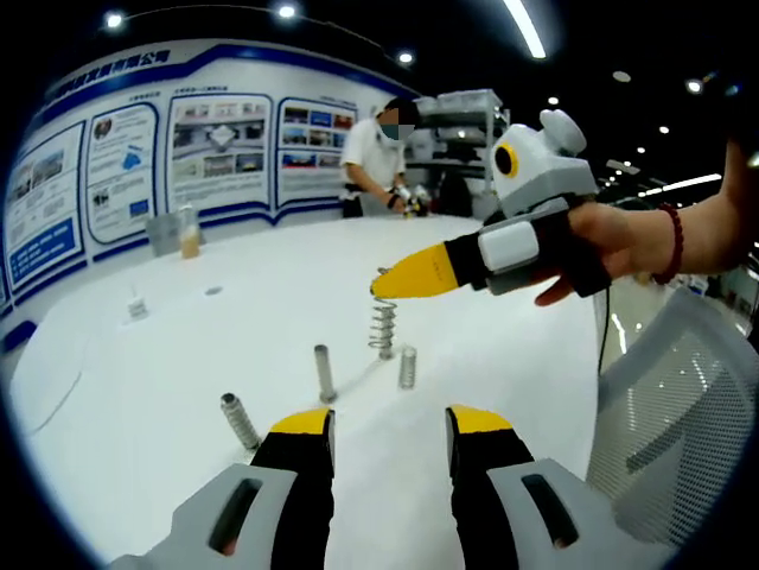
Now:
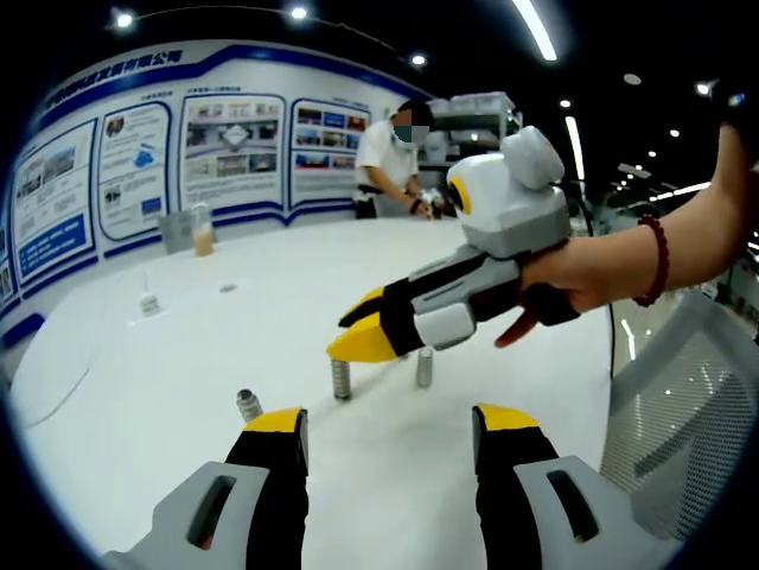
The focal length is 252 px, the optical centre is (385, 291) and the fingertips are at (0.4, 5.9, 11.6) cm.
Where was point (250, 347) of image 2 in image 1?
[236, 350]
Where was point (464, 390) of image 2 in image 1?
[447, 388]
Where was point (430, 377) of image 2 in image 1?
[414, 377]
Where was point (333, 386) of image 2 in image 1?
[318, 388]
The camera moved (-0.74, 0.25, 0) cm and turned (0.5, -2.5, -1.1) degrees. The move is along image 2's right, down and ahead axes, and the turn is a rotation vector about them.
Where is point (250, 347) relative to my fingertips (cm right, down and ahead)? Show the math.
In image 1: (236, 350)
Lens distortion: too large to triangulate
Depth ≈ 27.3 cm
Right of the camera ≈ -16.6 cm
Down from the camera ≈ 6.9 cm
From the fingertips = (right, down, depth) − fingertips = (-16.6, 6.9, 27.3) − (0.4, 5.9, 11.6) = (-17.0, 1.0, 15.7) cm
If I closed now, would that point be between the fingertips? no
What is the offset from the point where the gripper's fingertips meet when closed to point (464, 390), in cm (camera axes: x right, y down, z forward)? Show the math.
In image 1: (447, 388)
Lens distortion: small
With the camera's turn undone = (447, 388) rotated by (-0.5, 2.5, 1.1) degrees = (457, 393)
Shift in x = 457 − 464 = -7 px, too small to triangulate
Depth ≈ 22.5 cm
Right of the camera ≈ 7.7 cm
Down from the camera ≈ 9.7 cm
From the fingertips = (right, down, depth) − fingertips = (7.7, 9.7, 22.5) − (0.4, 5.9, 11.6) = (7.3, 3.8, 10.9) cm
If I closed now, would that point be between the fingertips? no
